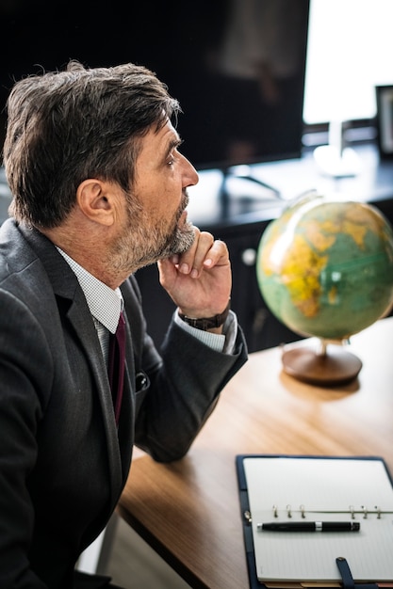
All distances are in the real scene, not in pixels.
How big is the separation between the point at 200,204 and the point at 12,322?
1.67 meters

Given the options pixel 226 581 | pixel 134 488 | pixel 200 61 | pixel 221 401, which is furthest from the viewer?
pixel 200 61

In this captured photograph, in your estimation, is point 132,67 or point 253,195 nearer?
point 132,67

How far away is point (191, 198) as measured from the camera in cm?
268

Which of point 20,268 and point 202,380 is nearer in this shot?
point 20,268

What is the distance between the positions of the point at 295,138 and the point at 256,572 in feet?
6.57

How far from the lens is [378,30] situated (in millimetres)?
3254

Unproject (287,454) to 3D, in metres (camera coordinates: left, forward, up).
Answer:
(-0.16, 1.34, -0.29)

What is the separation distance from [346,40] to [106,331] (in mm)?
2254

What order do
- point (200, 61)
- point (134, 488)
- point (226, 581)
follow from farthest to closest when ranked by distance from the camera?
point (200, 61), point (134, 488), point (226, 581)

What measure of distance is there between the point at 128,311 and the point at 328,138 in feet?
7.41

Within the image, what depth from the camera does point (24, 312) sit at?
39.5 inches

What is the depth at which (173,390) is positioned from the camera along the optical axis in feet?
4.53

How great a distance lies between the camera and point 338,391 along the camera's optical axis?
1544 millimetres

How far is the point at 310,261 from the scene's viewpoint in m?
1.47

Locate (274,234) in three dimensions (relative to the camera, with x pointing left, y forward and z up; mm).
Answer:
(-160, 1521, 122)

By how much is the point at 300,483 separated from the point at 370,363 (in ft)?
1.59

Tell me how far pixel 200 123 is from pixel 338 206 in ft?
3.68

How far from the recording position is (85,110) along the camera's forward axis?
1.10m

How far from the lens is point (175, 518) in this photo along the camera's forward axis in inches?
46.8

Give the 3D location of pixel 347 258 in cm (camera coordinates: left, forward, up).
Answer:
(-30, 146, 7)

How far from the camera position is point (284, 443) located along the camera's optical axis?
4.51 ft

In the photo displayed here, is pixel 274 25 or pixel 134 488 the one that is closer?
pixel 134 488
